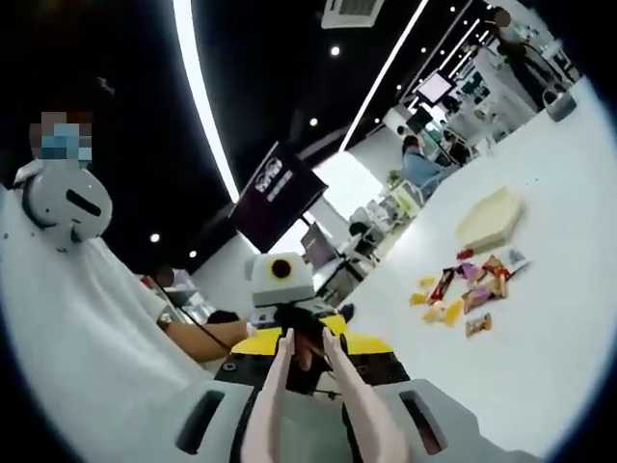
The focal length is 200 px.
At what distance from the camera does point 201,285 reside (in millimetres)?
4372

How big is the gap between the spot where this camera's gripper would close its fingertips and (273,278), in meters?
0.12

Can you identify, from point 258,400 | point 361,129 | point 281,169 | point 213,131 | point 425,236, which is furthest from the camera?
point 361,129

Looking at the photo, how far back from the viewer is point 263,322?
0.601ft

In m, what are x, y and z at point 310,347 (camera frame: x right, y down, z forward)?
(-0.002, 0.128, 0.215)

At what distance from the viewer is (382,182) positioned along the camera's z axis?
5.46 meters

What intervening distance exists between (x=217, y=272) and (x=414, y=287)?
15.717 feet

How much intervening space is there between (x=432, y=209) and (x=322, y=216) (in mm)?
4416

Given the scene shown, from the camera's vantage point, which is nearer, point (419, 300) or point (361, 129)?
point (419, 300)

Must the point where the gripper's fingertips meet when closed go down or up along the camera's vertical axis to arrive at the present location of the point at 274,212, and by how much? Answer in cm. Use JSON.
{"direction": "up", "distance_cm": 19.8}

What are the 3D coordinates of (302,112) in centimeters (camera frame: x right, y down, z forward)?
(-18.5, -234.2, 326.9)

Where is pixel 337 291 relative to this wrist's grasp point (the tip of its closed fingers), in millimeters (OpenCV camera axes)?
(348, 688, 2652)

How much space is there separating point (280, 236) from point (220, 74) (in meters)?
2.06

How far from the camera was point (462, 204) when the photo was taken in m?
0.58

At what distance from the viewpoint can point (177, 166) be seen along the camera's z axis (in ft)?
7.45

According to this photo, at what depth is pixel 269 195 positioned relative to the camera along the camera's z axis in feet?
3.51

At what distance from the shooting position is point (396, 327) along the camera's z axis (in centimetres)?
38.9

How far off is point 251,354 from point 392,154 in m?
6.66

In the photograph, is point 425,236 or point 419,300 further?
point 425,236

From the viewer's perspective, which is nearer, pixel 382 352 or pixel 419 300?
pixel 382 352

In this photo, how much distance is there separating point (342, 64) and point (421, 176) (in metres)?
2.48

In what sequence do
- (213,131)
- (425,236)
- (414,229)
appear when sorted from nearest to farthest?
(425,236)
(414,229)
(213,131)

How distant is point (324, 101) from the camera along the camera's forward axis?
11.012 ft

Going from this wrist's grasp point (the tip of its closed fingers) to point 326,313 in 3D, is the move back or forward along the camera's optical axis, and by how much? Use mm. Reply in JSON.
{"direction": "forward", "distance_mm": 73}

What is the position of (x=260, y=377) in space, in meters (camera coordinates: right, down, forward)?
(-0.020, 0.053, 0.063)

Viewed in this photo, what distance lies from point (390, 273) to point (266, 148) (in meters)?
3.53

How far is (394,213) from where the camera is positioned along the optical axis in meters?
4.44
